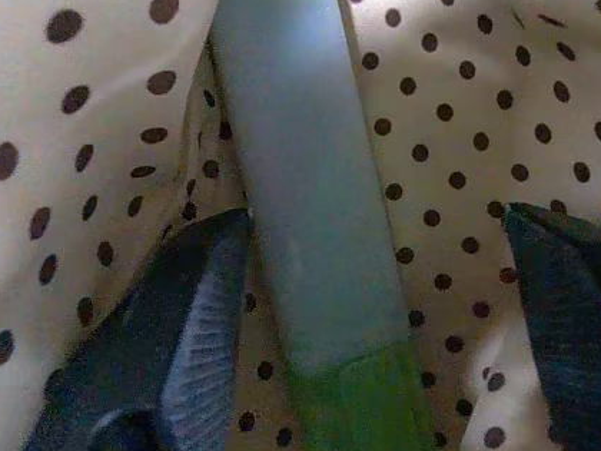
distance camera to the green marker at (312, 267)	10.6 cm.
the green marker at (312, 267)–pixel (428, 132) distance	3.5 cm.
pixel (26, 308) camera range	7.2 cm.
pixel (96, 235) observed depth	8.2 cm.
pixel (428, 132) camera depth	11.1 cm.
